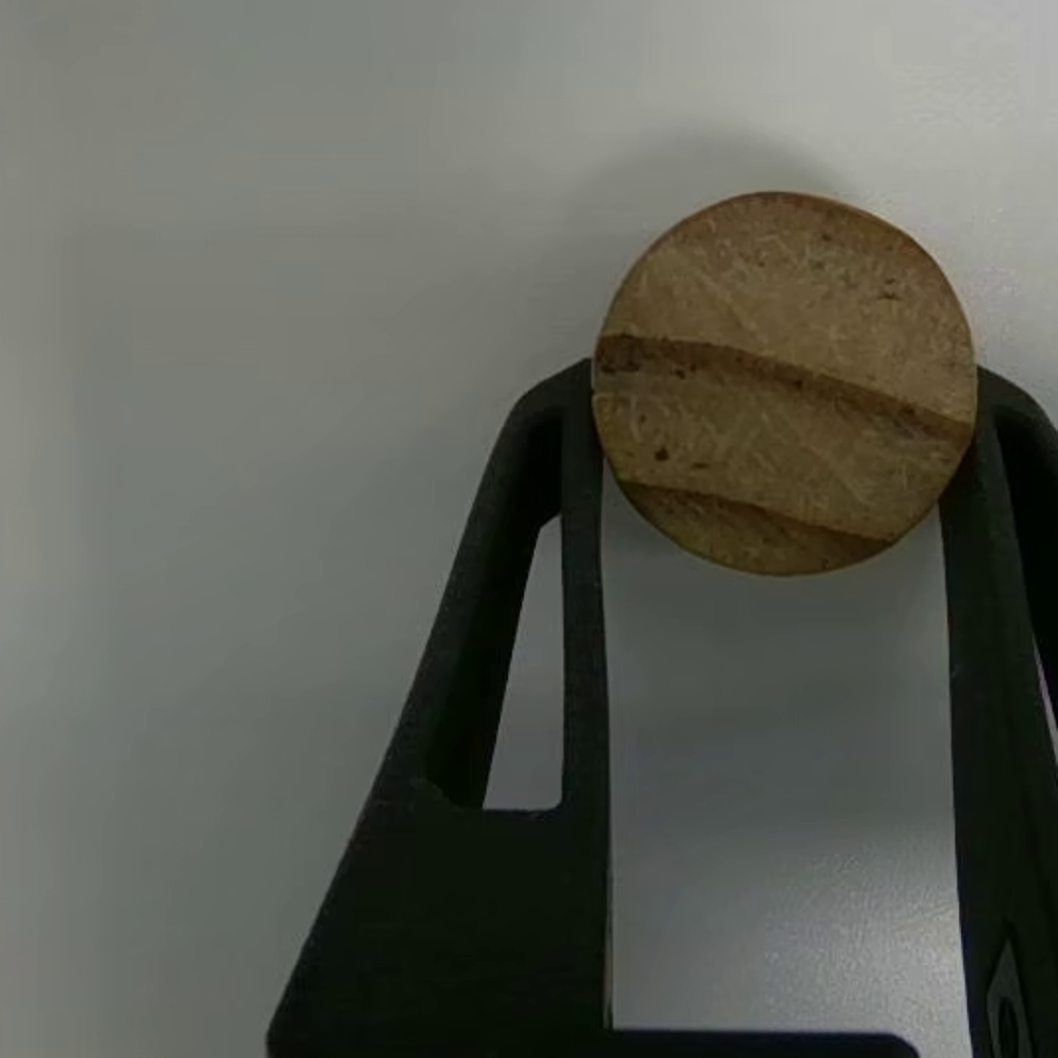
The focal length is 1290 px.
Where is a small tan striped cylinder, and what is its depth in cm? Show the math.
Position in the image: (784, 347)
Edges: (594, 382), (975, 382)
Size in the image = 975 − 594 = 381 px
True size ≈ 3.1 cm
Distance from the camera = focal length × true size ÷ size in the image = 1290 × 3.1 ÷ 381 = 10.5 cm
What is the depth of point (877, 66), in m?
0.127
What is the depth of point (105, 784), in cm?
13.9
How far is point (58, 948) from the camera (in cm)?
14.1
